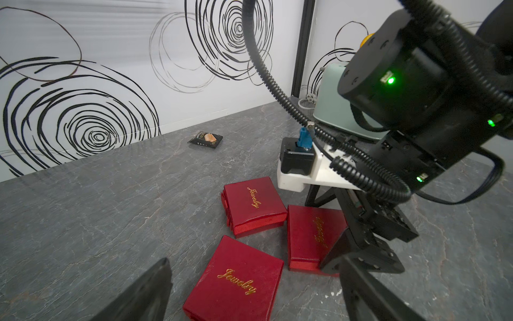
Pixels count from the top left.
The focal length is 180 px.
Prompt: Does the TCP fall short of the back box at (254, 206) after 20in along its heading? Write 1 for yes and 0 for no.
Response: 0

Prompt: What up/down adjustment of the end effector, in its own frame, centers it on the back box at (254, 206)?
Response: 3.8in down

